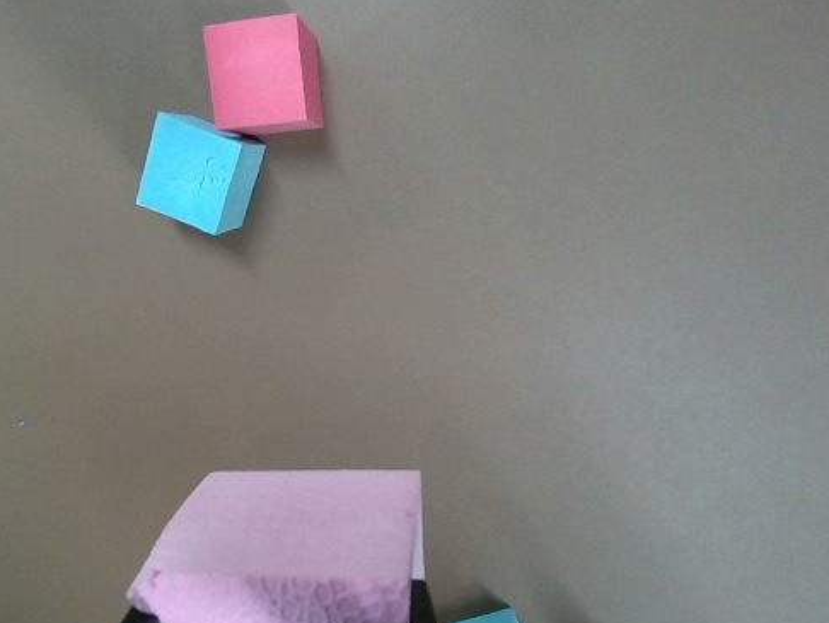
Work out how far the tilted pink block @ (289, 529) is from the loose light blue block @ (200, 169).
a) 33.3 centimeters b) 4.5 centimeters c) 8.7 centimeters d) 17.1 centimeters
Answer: a)
